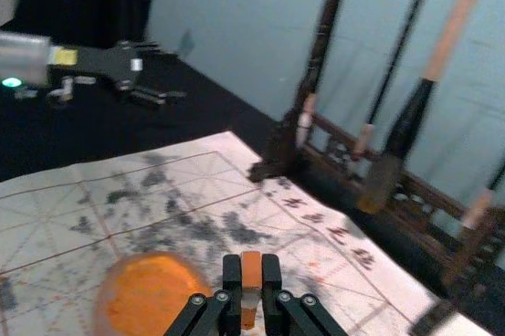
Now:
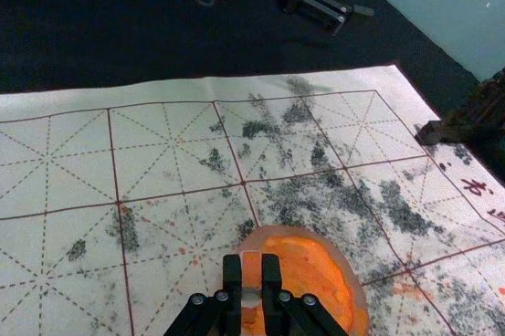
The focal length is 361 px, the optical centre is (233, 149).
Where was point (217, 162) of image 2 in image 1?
[86, 226]
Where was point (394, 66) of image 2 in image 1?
[228, 131]
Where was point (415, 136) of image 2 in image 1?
[247, 177]
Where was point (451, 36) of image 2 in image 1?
[268, 104]
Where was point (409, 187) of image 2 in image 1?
[245, 213]
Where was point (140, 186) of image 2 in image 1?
[15, 259]
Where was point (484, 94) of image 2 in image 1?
[279, 137]
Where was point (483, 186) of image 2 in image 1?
[299, 201]
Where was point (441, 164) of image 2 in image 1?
[268, 193]
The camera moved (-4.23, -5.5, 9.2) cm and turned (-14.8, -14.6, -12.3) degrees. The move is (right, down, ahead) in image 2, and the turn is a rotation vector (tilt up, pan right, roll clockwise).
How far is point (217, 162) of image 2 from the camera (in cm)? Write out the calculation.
In image 1: (86, 226)
Lens distortion: small
With the camera's turn undone = (86, 226) rotated by (14.8, 14.6, 12.3) degrees = (184, 109)
Shift in y = 109 − 162 = -53 px
Pixels from centre = 109 − 149 = -40 px
Depth = (focal length × move down − pixels from centre × move ahead) / shift = (361 × (-5.5) − (-40) × 9.2) / (-53) = (-1985.5 − (-368)) / (-53) = -1617.5 / (-53) = 30.5 cm
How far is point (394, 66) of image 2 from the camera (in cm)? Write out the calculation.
In image 1: (228, 131)
Lens distortion: small
With the camera's turn undone = (228, 131) rotated by (14.8, 14.6, 12.3) degrees = (339, 42)
Shift in x = 339 − 394 = -55 px
Pixels from centre = 339 − 233 = 106 px
Depth = (focal length × move right − pixels from centre × move ahead) / shift = (361 × (-4.23) − 106 × 9.2) / (-55) = (-1527.03 − 975.2) / (-55) = -2502.23 / (-55) = 45.5 cm
